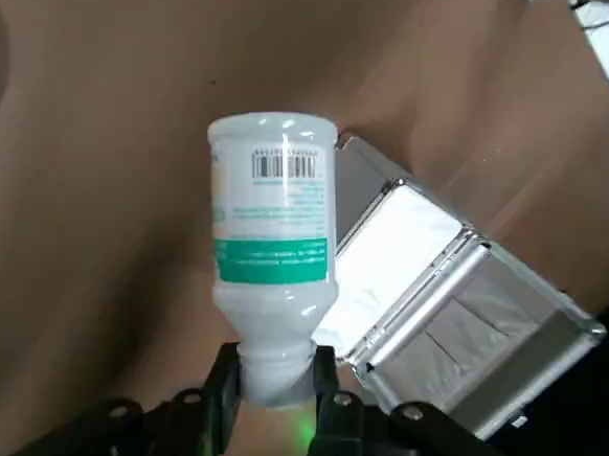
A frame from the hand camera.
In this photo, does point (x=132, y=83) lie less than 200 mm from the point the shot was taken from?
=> No
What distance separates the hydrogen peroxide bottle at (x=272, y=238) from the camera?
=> Its depth is about 125 mm.
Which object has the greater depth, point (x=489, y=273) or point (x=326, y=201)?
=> Probably point (x=489, y=273).
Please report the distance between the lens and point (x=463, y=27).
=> 457 mm or so.
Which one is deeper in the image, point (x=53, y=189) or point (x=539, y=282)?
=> Point (x=539, y=282), it's more distant.
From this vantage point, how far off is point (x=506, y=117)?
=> Maybe 574 mm.
